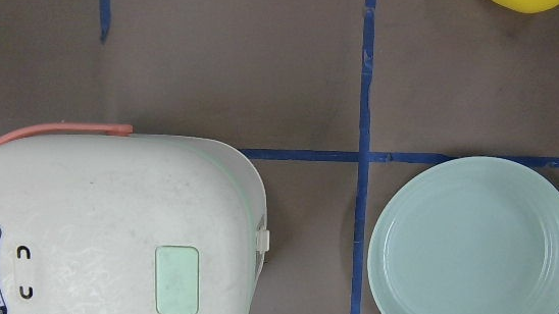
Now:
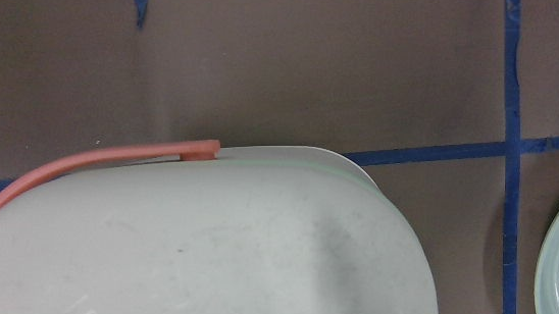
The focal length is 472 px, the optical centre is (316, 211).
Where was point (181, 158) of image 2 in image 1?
[105, 133]
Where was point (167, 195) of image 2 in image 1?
[88, 151]
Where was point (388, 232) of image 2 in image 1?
[213, 185]
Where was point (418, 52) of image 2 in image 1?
[300, 82]
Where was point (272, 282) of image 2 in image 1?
[142, 206]
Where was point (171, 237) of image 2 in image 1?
[87, 174]
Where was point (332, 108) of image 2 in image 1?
[236, 115]
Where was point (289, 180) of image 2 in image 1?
[159, 150]
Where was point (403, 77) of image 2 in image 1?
[288, 99]
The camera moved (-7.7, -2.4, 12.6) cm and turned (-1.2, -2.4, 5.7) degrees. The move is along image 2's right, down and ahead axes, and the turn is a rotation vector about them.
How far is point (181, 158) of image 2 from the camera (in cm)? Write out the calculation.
In image 1: (105, 133)
Lens distortion: small
Corrected for the turn = (105, 133) rotated by (1.2, 2.4, -5.7) degrees = (121, 144)
Shift in x = 121 - 181 = -60 px
Pixels from centre = 121 - 316 = -195 px
Depth = (focal length * move right - pixels from centre * move ahead) / shift = (472 * (-7.7) - (-195) * 12.6) / (-60) = (-3634.4 - (-2457)) / (-60) = -1177.4 / (-60) = 19.6 cm
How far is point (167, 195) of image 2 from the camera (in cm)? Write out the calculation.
In image 1: (88, 151)
Lens distortion: small
Corrected for the turn = (88, 151) rotated by (1.2, 2.4, -5.7) degrees = (106, 164)
Shift in x = 106 - 167 = -61 px
Pixels from centre = 106 - 316 = -210 px
Depth = (focal length * move right - pixels from centre * move ahead) / shift = (472 * (-7.7) - (-210) * 12.6) / (-61) = (-3634.4 - (-2646)) / (-61) = -988.4 / (-61) = 16.2 cm
